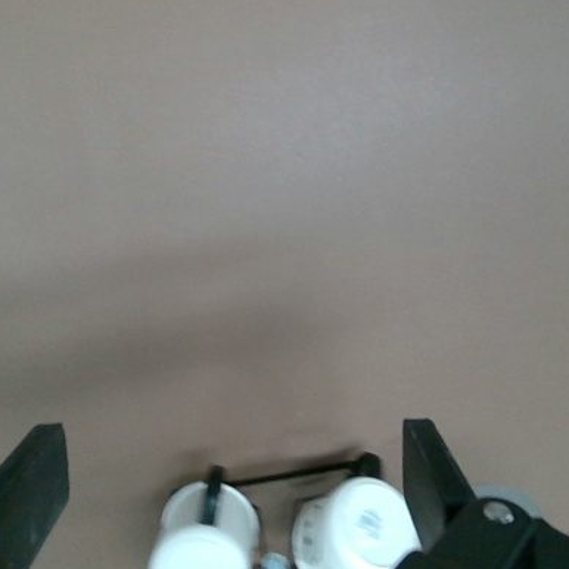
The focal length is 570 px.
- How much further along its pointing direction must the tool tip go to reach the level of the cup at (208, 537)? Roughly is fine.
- About 302 mm
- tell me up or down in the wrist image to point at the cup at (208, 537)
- Down
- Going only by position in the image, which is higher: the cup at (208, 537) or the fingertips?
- The fingertips
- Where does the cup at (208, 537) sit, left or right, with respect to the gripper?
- Left
